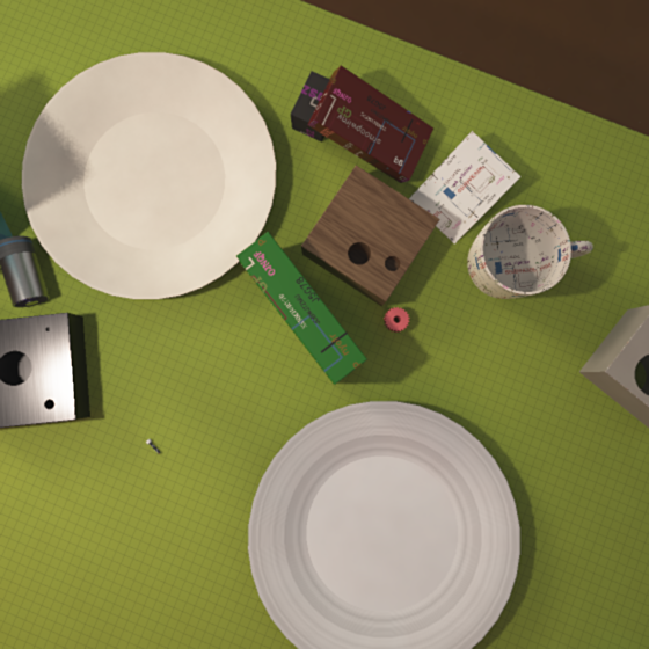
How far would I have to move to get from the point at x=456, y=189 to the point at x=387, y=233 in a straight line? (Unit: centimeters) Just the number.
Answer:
9
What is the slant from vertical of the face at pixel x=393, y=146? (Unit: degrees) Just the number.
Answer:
69
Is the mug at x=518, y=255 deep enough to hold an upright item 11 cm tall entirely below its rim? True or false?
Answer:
false
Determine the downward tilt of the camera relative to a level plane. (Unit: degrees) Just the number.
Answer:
85
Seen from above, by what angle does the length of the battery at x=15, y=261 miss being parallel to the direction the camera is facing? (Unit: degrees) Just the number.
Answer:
23
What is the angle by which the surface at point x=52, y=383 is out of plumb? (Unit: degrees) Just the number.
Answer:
90
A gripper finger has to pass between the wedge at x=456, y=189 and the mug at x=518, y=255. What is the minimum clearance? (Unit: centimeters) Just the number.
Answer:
1
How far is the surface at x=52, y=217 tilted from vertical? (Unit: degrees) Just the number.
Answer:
66
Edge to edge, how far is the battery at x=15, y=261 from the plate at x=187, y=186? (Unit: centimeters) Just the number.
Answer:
1
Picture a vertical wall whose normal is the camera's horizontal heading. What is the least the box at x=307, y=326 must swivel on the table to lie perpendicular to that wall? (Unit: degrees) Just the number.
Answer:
41
